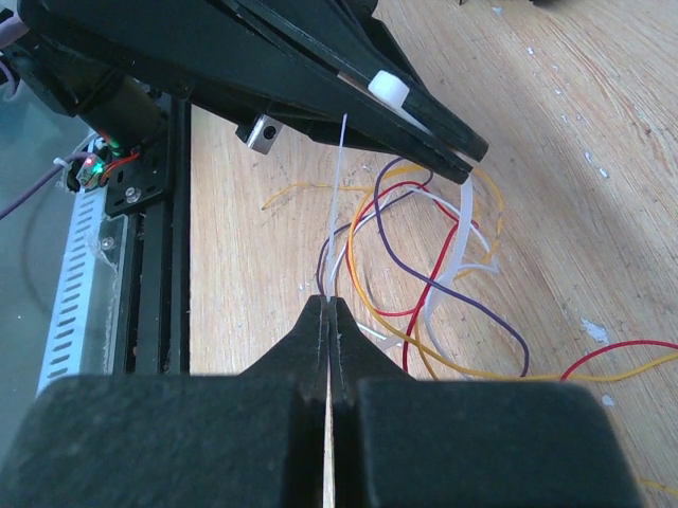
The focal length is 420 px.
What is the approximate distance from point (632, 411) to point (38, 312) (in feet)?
1.445

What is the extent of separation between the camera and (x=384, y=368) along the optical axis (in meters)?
0.083

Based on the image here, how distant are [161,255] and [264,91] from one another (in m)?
0.267

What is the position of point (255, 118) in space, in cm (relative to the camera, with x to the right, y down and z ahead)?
(-3.6, -5.8, 17.4)

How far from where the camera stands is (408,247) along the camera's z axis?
281 mm

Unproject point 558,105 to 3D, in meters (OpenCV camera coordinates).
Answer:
(0.157, -0.109, 0.297)

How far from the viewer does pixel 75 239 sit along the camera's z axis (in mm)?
395

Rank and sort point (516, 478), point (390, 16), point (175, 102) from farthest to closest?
point (175, 102) → point (390, 16) → point (516, 478)

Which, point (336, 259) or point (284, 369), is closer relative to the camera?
point (284, 369)

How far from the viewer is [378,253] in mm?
286

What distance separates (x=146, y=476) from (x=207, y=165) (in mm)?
394

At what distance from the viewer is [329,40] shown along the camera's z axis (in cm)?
11.3

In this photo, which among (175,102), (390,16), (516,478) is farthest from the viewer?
(175,102)

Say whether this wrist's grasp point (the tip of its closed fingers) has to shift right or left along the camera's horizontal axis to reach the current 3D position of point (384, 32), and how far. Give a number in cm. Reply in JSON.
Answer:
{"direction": "right", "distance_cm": 2.2}

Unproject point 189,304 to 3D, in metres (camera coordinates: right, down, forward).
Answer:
(-0.118, 0.037, 0.321)

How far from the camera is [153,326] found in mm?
315

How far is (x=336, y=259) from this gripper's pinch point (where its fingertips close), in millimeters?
147

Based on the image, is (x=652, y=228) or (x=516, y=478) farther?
(x=652, y=228)

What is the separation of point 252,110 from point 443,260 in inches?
6.08

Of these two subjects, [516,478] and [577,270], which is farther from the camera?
[577,270]

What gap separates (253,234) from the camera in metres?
0.331

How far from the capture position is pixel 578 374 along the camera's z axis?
213 millimetres

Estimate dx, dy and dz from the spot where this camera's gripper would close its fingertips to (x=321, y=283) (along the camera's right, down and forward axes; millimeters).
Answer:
(-8, 0, 140)

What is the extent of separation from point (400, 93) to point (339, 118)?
0.018m

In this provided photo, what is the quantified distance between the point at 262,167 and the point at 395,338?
199 millimetres

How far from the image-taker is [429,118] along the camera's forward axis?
0.113 metres

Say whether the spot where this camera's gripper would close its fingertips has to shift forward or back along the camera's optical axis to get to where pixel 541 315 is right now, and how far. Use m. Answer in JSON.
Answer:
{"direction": "forward", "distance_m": 0.084}
